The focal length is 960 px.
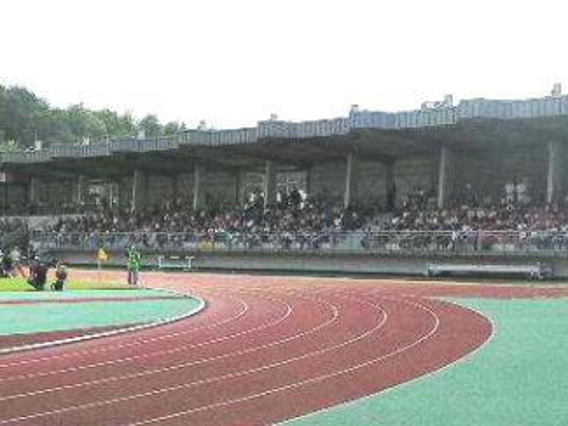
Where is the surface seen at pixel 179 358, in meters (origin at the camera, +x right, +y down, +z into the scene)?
(-1.63, 2.26, 14.74)

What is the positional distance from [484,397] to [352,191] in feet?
130

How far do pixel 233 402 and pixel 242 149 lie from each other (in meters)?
39.8

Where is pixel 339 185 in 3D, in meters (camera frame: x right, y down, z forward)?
(3.08, -1.48, 53.07)

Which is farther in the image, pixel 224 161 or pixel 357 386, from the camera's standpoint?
pixel 224 161

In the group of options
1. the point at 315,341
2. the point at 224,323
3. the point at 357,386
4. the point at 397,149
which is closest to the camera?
the point at 357,386

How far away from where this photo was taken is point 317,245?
1780 inches

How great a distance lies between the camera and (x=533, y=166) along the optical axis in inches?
1801

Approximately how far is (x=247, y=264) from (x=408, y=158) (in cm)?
1020

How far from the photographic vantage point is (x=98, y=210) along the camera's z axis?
64.3 metres

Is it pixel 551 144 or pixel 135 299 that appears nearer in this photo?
pixel 135 299

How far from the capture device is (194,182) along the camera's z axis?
6011 cm

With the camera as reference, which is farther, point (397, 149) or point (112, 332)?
point (397, 149)

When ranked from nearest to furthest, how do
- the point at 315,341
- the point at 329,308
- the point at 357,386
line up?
the point at 357,386 < the point at 315,341 < the point at 329,308

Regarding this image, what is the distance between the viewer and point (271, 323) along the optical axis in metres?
20.3

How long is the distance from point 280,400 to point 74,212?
185ft

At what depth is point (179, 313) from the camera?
76.7ft

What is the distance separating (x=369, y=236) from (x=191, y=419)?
3373cm

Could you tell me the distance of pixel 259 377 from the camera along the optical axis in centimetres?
1283

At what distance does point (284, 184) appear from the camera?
55.9 m

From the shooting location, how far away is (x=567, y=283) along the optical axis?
3638cm

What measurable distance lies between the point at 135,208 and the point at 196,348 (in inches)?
1801

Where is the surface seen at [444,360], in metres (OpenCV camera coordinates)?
(2.49, 2.29, 14.80)
